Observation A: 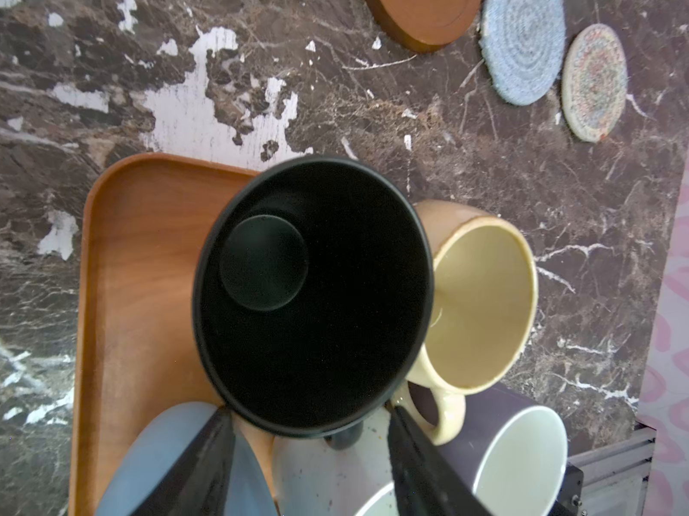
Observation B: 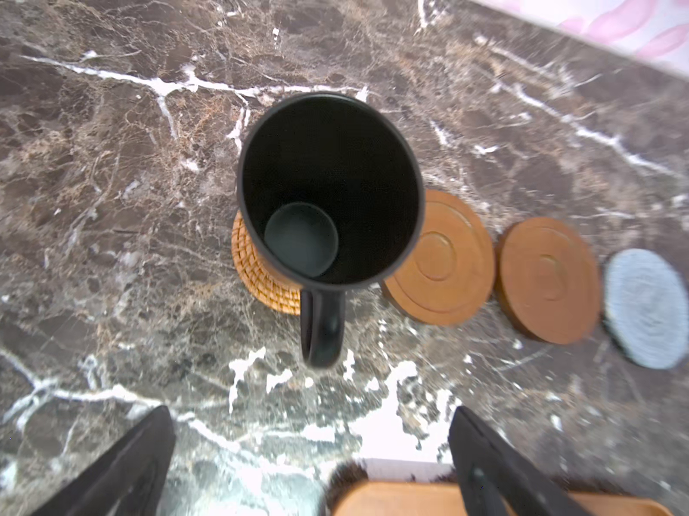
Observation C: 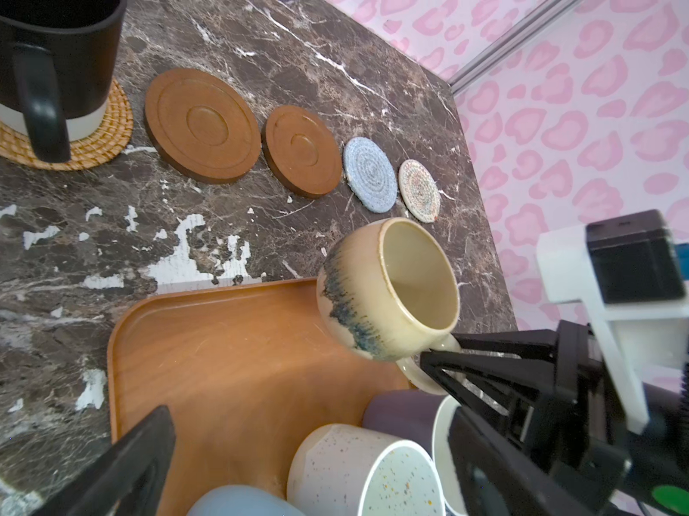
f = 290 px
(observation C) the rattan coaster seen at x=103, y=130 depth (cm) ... 20.6
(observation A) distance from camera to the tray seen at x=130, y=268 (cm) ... 14.9
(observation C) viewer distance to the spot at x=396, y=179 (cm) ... 47.7
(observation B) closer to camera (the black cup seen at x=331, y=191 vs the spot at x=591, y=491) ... black cup seen at x=331, y=191
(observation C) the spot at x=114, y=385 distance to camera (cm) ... 17.5
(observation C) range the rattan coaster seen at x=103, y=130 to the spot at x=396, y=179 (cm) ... 38.4
